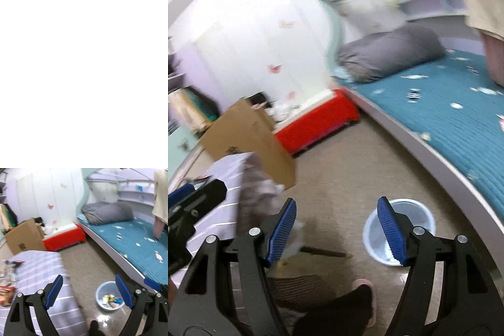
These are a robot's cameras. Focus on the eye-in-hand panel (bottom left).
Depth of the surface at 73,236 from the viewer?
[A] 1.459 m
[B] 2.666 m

[A]

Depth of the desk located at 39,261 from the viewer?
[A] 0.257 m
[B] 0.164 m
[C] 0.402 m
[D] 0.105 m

[A]

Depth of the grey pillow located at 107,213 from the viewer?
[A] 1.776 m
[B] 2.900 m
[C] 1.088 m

[C]

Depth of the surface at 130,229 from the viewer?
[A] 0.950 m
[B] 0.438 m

[A]

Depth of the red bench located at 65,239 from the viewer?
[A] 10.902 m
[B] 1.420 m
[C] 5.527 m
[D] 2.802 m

[B]

